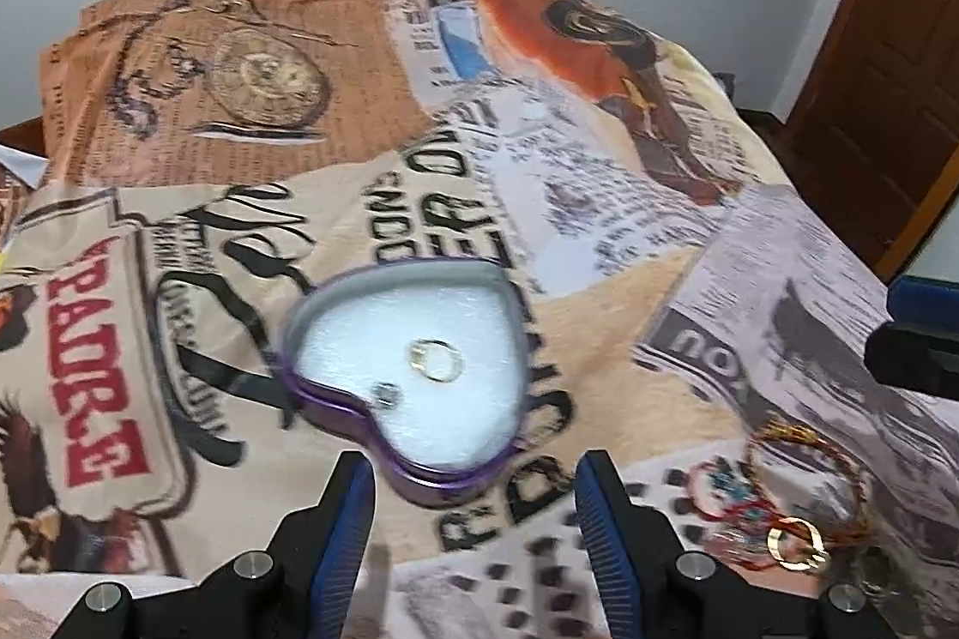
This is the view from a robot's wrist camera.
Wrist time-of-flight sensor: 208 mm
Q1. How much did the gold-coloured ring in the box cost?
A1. I can't tell its price.

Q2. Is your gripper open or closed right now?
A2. It's open.

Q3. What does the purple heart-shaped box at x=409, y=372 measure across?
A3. 95 mm

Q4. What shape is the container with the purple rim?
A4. It is shaped like a heart.

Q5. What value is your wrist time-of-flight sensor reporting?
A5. 208 mm

